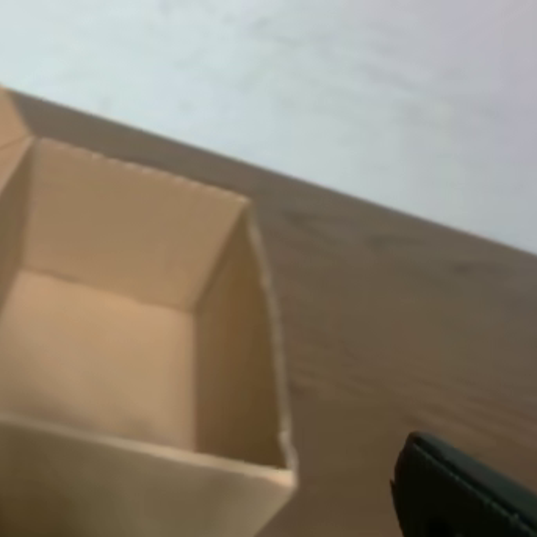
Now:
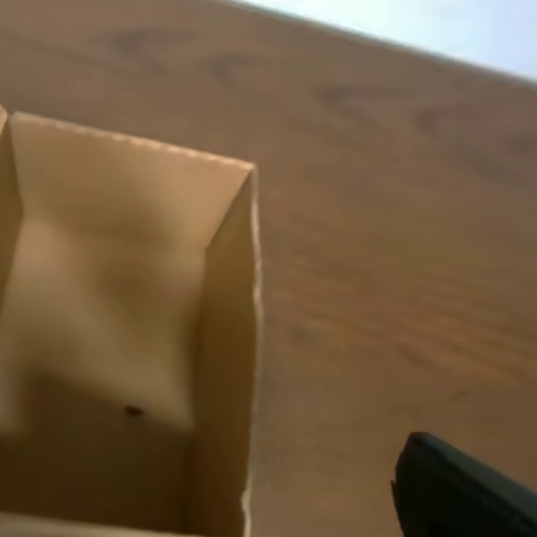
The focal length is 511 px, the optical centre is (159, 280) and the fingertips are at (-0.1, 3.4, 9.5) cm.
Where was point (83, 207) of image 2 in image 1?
[82, 251]
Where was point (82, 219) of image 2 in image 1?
[78, 268]
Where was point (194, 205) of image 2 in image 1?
[190, 248]
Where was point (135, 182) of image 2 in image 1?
[138, 216]
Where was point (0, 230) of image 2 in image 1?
out of view
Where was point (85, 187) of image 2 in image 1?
[89, 224]
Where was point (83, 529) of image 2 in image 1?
[108, 439]
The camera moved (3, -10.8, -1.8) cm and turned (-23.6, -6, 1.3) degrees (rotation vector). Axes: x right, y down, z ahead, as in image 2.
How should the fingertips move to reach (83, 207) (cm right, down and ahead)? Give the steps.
In image 1: (82, 251)
Lens distortion: small
Corrected for the turn = (82, 251) rotated by (23.6, 6, -1.3) degrees = (128, 24)
Shift in y = 24 - 207 = -183 px
Pixels from centre = 24 - 280 = -256 px
Depth = (focal length · move down - pixels from centre · move ahead) / shift = (511 · (-10.8) - (-256) · (-1.8)) / (-183) = (-5518.8 - 460.8) / (-183) = -5979.6 / (-183) = 32.7 cm
Right of the camera = (x - centre x) · depth / focal length = (83 - 159) · 32.7 / 511 = -4.9 cm
Down from the camera = (y - centre y) · depth / focal length = (207 - 280) · 32.7 / 511 = -4.7 cm
Offset = (right, down, depth) - fingertips = (-4.9, -4.7, 32.7) - (-0.1, 3.4, 9.5) = (-4.8, -8.1, 23.2) cm
Between the fingers? no
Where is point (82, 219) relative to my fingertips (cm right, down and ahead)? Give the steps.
In image 1: (78, 268)
Lens distortion: small
Corrected for the turn = (78, 268) rotated by (23.6, 6, -1.3) degrees = (125, 45)
Shift in y = 45 - 219 = -174 px
Pixels from centre = 45 - 280 = -235 px
Depth = (focal length · move down - pixels from centre · move ahead) / shift = (511 · (-10.8) - (-235) · (-1.8)) / (-174) = (-5518.8 - 423) / (-174) = -5941.8 / (-174) = 34.1 cm
Right of the camera = (x - centre x) · depth / focal length = (82 - 159) · 34.1 / 511 = -5.1 cm
Down from the camera = (y - centre y) · depth / focal length = (219 - 280) · 34.1 / 511 = -4.1 cm
Offset = (right, down, depth) - fingertips = (-5.1, -4.1, 34.1) - (-0.1, 3.4, 9.5) = (-5.0, -7.5, 24.6) cm
Between the fingers? no
